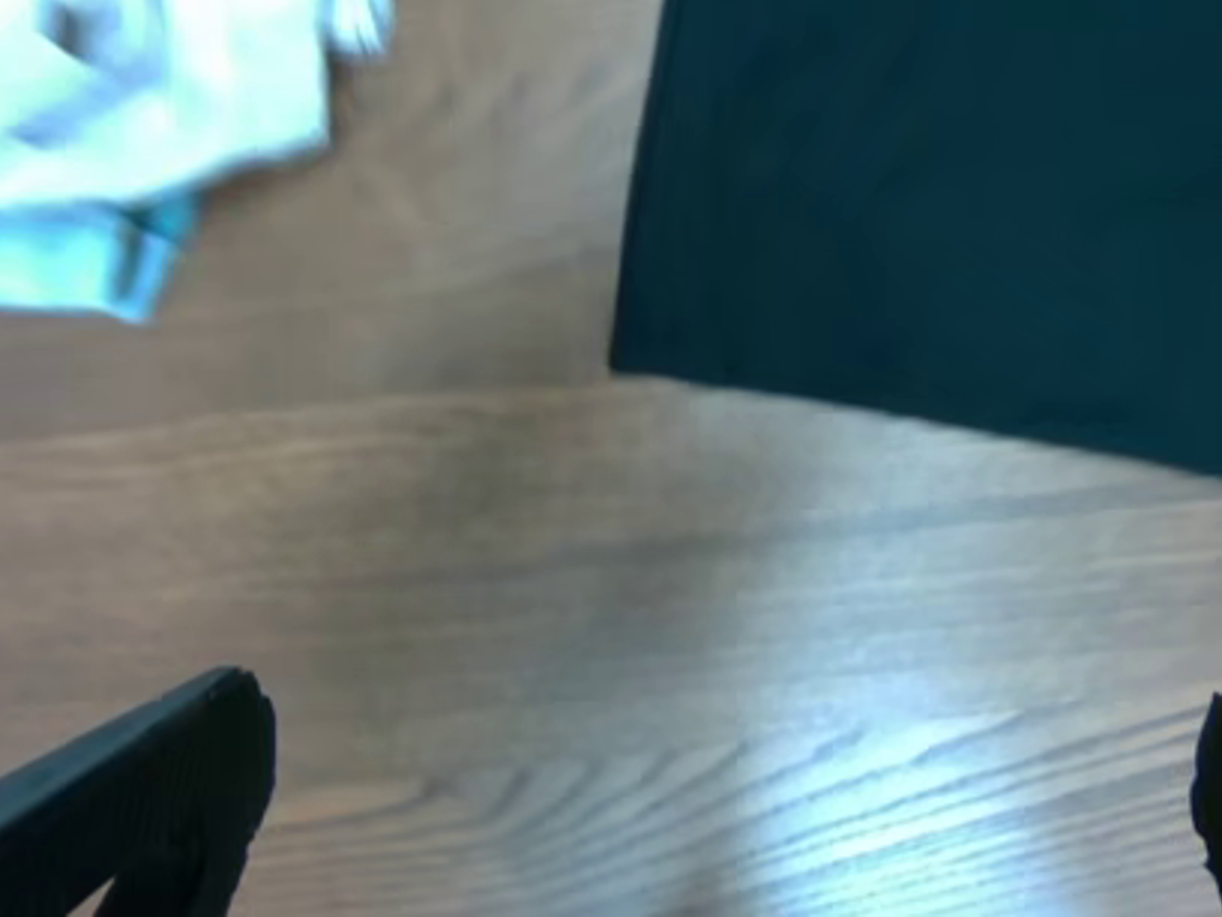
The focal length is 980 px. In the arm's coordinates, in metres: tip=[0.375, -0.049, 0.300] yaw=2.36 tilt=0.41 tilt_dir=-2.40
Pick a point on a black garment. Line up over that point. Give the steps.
Black garment: at (1166, 163)
Going straight down, the gripper lands at: (720, 426)
Offset right in the picture ≈ 0.179 m
Offset up in the picture ≈ 0.109 m
Picture right, in the arm's axes = (cos(yaw), sin(yaw)) = (cos(2.36), sin(2.36)) = (-0.710, 0.704)
Picture up, in the arm's axes = (-sin(yaw), cos(yaw)) = (-0.704, -0.710)
Move = offset right × picture right + offset up × picture up = 0.179 × (-0.710, 0.704) + 0.109 × (-0.704, -0.710) = (-0.204, 0.049) m
Target = tip + move = (0.375, -0.049) + (-0.204, 0.049) = (0.171, 0.000) m
Distance to move = √((-0.204)² + 0.049²) = 0.210 m
Already lined up (within 0.02 m)? 0.210 ≥ 0.02, so no
